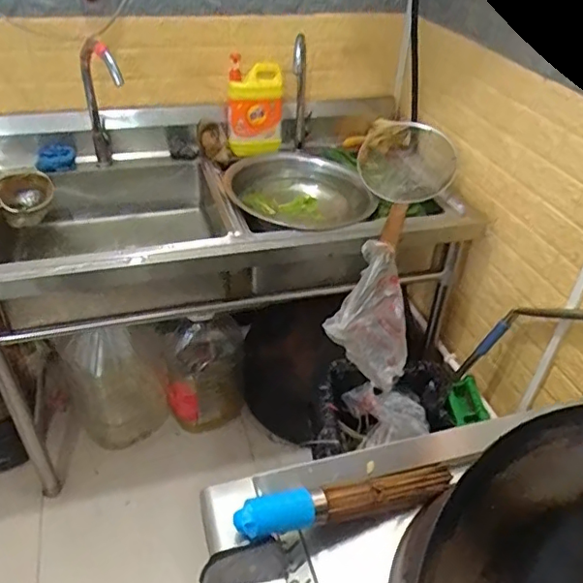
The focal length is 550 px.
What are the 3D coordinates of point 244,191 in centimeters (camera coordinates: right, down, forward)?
(-11.3, -24.1, 133.0)

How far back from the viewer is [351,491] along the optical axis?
2.244ft

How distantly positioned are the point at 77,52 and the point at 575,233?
105.5 cm

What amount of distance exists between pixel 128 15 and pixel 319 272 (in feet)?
2.225

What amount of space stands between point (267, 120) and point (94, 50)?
430mm

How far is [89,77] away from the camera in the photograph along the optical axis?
1.183 metres

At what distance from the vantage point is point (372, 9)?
138.2 centimetres

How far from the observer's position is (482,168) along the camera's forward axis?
1.301 m

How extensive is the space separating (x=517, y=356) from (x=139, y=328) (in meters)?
0.918

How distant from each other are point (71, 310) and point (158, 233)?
347mm

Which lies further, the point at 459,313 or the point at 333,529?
the point at 459,313

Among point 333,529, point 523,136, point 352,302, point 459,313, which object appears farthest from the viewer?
point 459,313

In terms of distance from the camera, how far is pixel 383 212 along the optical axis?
1267 millimetres

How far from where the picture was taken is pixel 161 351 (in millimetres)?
1453

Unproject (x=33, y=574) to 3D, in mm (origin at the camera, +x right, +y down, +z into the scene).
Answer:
(-600, 659, 1288)

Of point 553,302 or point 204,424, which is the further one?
point 204,424

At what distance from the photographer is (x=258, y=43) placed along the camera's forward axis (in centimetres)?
130.6

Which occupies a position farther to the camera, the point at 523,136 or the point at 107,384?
the point at 107,384

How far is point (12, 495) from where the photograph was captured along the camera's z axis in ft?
4.732

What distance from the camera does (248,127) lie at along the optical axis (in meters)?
1.371

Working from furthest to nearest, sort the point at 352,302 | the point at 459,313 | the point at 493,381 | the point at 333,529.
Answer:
the point at 459,313, the point at 493,381, the point at 352,302, the point at 333,529

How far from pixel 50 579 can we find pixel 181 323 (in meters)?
0.658

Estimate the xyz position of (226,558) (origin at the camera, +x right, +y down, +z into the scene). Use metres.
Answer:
(-0.073, 0.297, 0.618)
